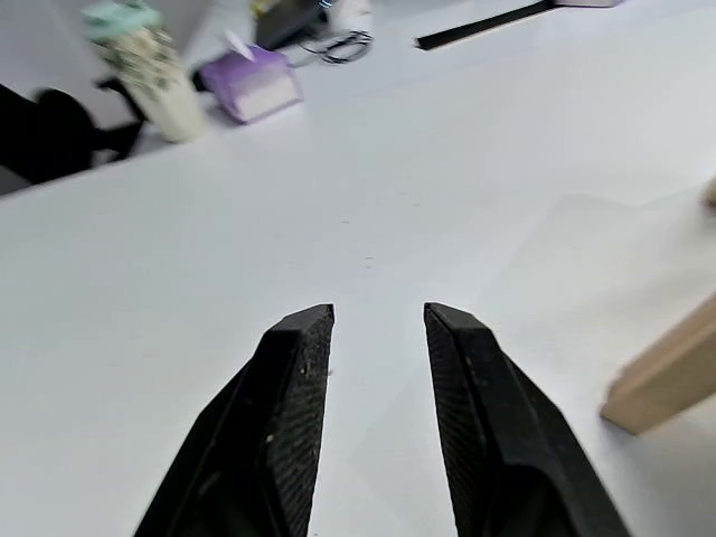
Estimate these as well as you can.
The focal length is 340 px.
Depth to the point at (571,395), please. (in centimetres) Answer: 18.3 cm
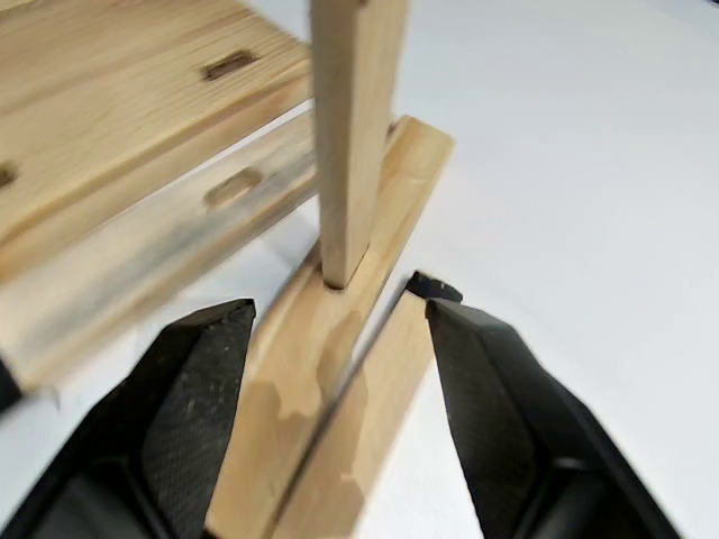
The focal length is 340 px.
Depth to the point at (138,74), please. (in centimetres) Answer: 17.1 cm
